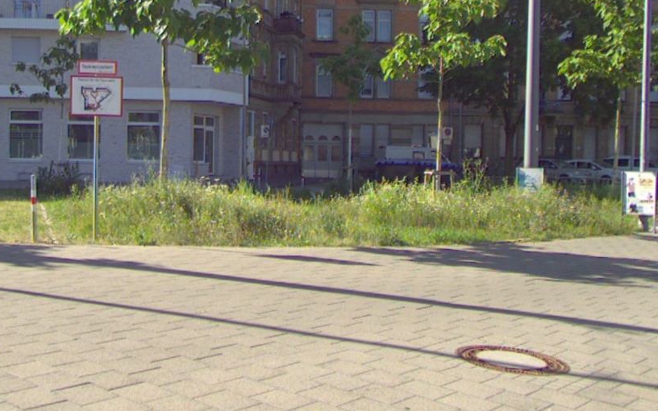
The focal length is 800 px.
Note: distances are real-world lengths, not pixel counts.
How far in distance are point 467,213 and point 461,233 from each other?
79.7 inches

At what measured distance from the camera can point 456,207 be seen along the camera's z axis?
1637 cm

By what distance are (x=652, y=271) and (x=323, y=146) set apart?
142ft

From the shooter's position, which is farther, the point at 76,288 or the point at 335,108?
the point at 335,108

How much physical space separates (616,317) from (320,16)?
47.6 metres

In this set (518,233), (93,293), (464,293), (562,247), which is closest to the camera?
(93,293)

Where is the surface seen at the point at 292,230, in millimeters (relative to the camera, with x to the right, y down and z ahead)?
(-632, 395, 13410)

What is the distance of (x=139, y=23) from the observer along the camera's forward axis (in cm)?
1251

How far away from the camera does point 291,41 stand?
46.1m

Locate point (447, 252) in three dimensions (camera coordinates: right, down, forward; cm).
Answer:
(161, 63, 1205)

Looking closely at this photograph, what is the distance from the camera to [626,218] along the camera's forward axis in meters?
18.9

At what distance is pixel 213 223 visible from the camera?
12.8 m

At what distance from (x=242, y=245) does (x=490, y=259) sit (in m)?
3.40

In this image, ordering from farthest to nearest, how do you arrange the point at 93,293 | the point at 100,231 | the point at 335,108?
the point at 335,108, the point at 100,231, the point at 93,293

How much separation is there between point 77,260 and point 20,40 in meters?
28.7

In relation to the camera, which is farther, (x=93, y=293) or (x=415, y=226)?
(x=415, y=226)

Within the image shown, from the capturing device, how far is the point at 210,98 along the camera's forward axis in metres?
38.0

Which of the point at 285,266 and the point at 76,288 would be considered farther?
the point at 285,266

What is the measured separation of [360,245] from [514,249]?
2.31m

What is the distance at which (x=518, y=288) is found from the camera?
934 cm

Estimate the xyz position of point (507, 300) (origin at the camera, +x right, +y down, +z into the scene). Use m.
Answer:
(1.71, 0.90, 8.53)

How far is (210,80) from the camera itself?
3682cm

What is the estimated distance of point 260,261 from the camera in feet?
32.7
